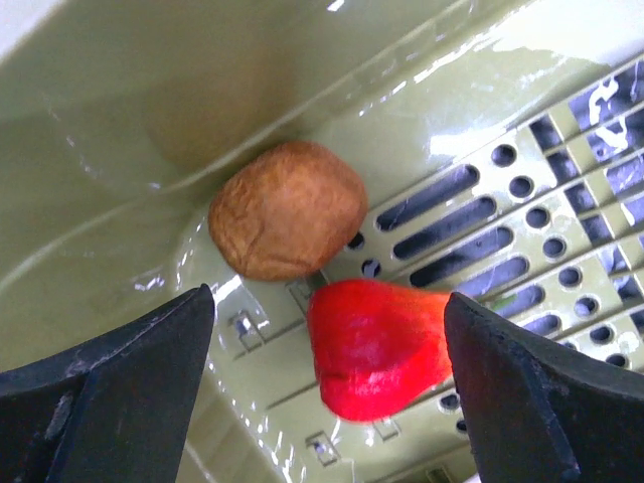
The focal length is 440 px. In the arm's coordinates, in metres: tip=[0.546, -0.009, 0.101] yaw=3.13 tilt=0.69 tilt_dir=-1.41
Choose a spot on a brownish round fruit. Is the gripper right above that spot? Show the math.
Brownish round fruit: pixel (288, 208)
Spot straight below the gripper: (338, 277)
Offset right in the image ≈ -0.017 m
Offset up in the image ≈ 0.030 m
Image right, in the arm's axes = (cos(yaw), sin(yaw)) = (cos(3.13), sin(3.13)) = (-1.000, 0.012)
Image up, in the arm's axes = (-sin(yaw), cos(yaw)) = (-0.012, -1.000)
Move = offset right * image right + offset up * image up = -0.017 * (-1.000, 0.012) + 0.030 * (-0.012, -1.000) = (0.017, -0.030) m
Goal = tip + move = (0.546, -0.009) + (0.017, -0.030) = (0.563, -0.039) m
Length of the move = sqrt(0.017^2 + (-0.030)^2) = 0.034 m
Lined up (within 0.02 m)? 0.034 >= 0.02, so no
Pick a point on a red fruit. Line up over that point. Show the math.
Red fruit: pixel (373, 319)
Spot straight below the gripper: (338, 277)
Offset right in the image ≈ 0.015 m
Offset up in the image ≈ -0.013 m
Image right, in the arm's axes = (cos(yaw), sin(yaw)) = (cos(3.13), sin(3.13)) = (-1.000, 0.012)
Image up, in the arm's axes = (-sin(yaw), cos(yaw)) = (-0.012, -1.000)
Move = offset right * image right + offset up * image up = 0.015 * (-1.000, 0.012) + (-0.013) * (-0.012, -1.000) = (-0.015, 0.013) m
Goal = tip + move = (0.546, -0.009) + (-0.015, 0.013) = (0.531, 0.004) m
Length of the move = sqrt((-0.015)^2 + 0.013^2) = 0.01985 m
Lined up to begin with (within 0.02 m)? 0.01985 < 0.02, so yes
